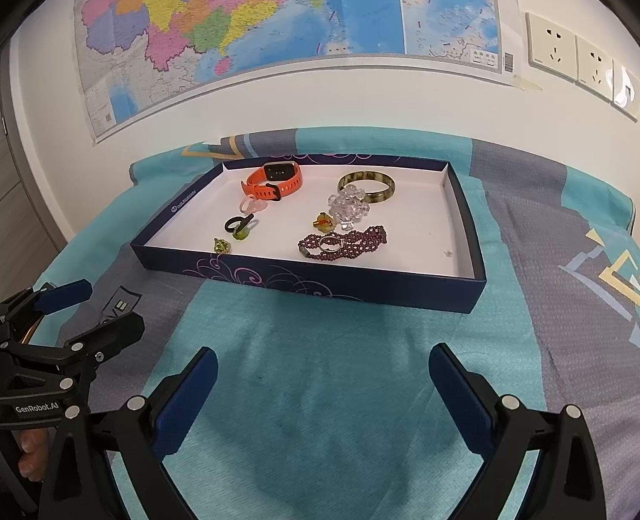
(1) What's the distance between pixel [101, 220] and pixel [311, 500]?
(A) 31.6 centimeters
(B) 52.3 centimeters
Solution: B
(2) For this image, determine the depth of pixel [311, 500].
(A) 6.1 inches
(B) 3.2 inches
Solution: B
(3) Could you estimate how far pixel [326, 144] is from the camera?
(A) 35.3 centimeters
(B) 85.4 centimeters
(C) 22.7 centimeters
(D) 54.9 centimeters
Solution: A
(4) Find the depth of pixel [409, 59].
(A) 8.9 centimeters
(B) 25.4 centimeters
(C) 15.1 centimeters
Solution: B
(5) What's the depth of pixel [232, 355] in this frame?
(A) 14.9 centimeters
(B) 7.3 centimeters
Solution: A
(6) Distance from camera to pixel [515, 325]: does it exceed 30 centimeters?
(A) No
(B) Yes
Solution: A
